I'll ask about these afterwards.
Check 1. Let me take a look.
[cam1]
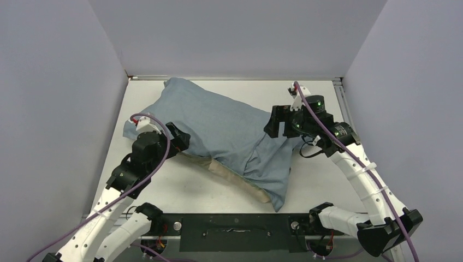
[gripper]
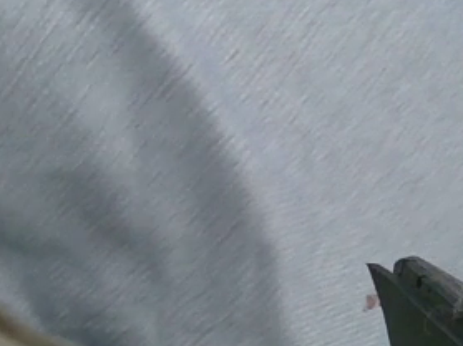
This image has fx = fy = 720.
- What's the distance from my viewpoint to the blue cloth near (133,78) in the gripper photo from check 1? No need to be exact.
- 0.22 metres
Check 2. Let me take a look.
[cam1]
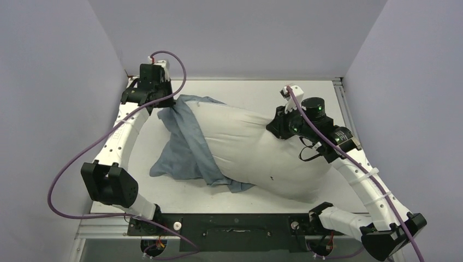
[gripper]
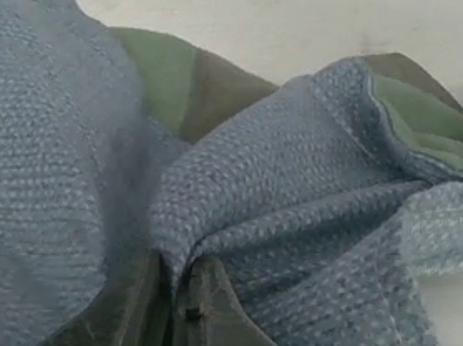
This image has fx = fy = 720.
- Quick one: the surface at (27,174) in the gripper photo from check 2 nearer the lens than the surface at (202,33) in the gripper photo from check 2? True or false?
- True
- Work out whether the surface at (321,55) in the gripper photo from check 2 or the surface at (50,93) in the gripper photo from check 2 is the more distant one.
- The surface at (321,55) in the gripper photo from check 2
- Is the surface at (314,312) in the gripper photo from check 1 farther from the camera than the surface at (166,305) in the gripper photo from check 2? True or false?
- True
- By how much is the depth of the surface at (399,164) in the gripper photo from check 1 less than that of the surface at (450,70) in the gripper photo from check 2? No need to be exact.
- 0.14 metres
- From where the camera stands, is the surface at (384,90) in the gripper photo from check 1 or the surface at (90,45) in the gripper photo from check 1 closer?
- The surface at (90,45) in the gripper photo from check 1
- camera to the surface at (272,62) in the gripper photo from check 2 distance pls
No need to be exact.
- 0.39 metres
